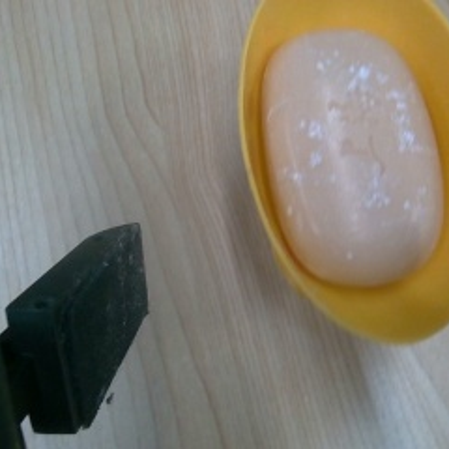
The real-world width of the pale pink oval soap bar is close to 5.4 centimetres.
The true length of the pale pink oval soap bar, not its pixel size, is 8.8 centimetres.
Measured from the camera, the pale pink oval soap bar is 12.7 centimetres away.
